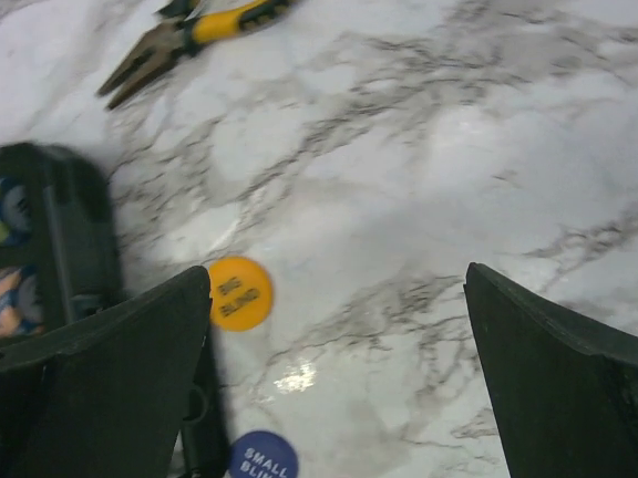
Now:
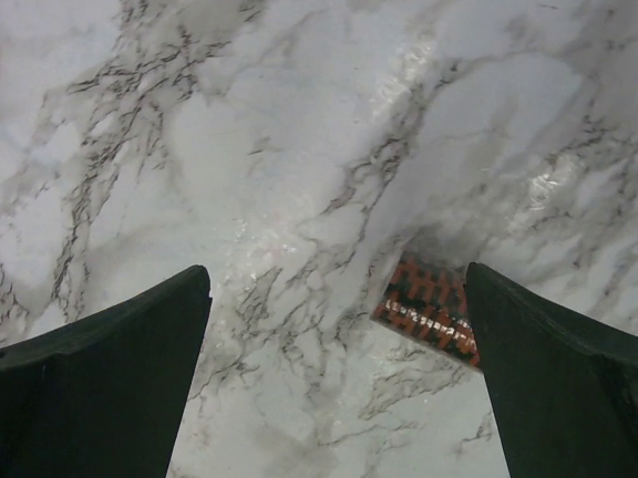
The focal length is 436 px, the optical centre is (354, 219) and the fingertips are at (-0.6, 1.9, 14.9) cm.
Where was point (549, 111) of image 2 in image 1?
out of view
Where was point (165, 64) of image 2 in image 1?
[465, 68]
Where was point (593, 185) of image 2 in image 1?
out of view
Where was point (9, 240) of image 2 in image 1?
[231, 129]
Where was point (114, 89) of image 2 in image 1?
[409, 62]
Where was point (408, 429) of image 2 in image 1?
[486, 462]
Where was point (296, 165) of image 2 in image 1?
[525, 206]
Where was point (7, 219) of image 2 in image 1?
[241, 113]
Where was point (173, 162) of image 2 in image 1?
[423, 147]
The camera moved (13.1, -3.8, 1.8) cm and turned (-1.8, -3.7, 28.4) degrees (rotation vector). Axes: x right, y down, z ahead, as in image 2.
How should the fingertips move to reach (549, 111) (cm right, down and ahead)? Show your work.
In image 1: out of view, so can't triangulate
Estimated depth ≈ 21.1 cm
Right of the camera ≈ 9.6 cm
Down from the camera ≈ -5.3 cm
From the fingertips = (right, down, depth) - fingertips = (9.6, -5.3, 21.1) - (-0.6, 1.9, 14.9) = (10.2, -7.2, 6.2) cm
Between the fingers? no
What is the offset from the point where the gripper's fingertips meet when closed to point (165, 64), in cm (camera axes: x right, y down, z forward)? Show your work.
In image 1: (465, 68)
Lens distortion: small
Corrected for the turn = (465, 68) rotated by (1.8, 3.7, -28.4) degrees = (404, 8)
Shift in x = 404 - 165 = 239 px
Pixels from centre = 404 - 354 = 50 px
Depth = (focal length * move right - pixels from centre * move ahead) / shift = (436 * 13.1 - 50 * 1.8) / 239 = (5711.6 - 90) / 239 = 5621.6 / 239 = 23.5 cm
Right of the camera ≈ -10.3 cm
Down from the camera ≈ -8.5 cm
From the fingertips = (right, down, depth) - fingertips = (-10.3, -8.5, 23.5) - (-0.6, 1.9, 14.9) = (-9.7, -10.4, 8.6) cm
Between the fingers? no
